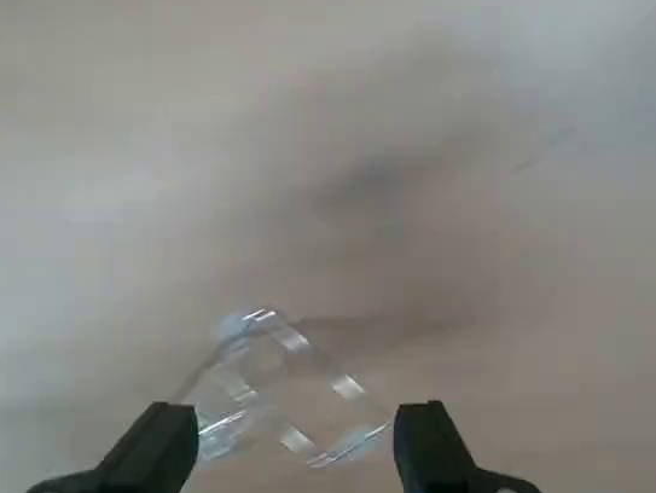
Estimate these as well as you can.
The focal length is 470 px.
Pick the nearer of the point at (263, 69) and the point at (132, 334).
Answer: The point at (263, 69).
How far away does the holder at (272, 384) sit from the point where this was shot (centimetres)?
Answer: 55.9 cm.
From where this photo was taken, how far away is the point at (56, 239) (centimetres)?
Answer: 56.8 cm.
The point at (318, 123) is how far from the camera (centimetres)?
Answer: 43.1 cm.
